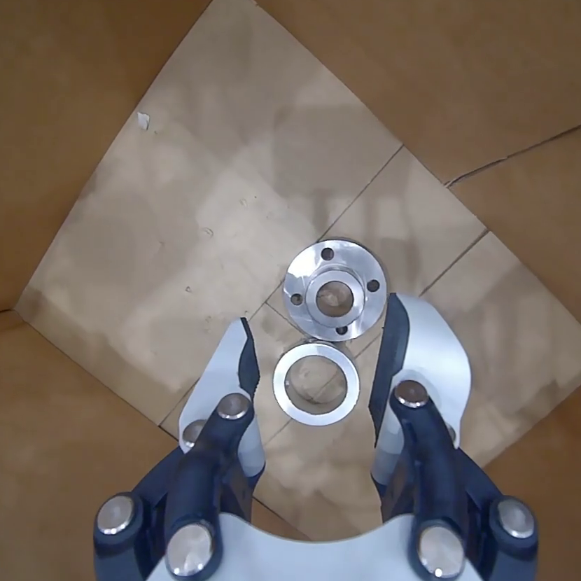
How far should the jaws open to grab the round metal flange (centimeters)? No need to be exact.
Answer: 6 centimetres
